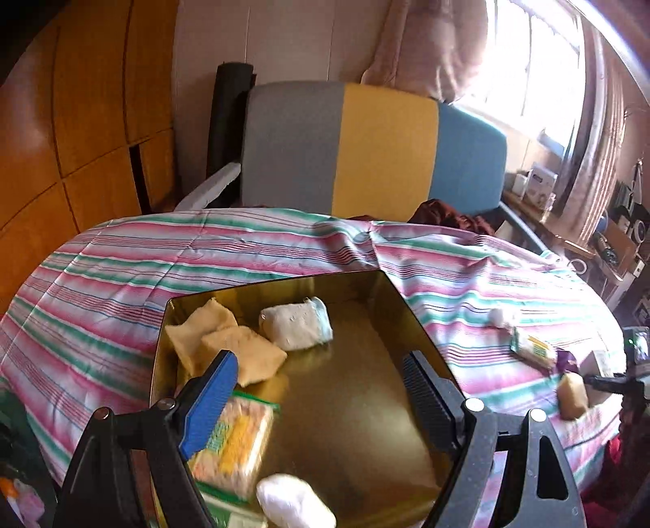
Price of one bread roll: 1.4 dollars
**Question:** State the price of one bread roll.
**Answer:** 1.4 dollars

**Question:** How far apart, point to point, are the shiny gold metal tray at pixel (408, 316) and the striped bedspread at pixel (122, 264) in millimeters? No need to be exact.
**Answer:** Roughly 496 millimeters.

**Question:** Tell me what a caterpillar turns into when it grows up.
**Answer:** A caterpillar turns into a butterfly or a moth.

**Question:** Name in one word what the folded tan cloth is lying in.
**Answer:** Tray

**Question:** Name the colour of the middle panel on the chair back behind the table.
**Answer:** Mustard yellow

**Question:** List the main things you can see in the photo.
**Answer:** Tray, striped cloth, tan cloth, white bundles, food packets, chair, curtains, window, black gripper

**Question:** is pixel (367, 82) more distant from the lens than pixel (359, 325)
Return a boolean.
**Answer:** True

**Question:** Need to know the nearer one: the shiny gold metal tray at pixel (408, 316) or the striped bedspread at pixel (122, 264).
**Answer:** The shiny gold metal tray.

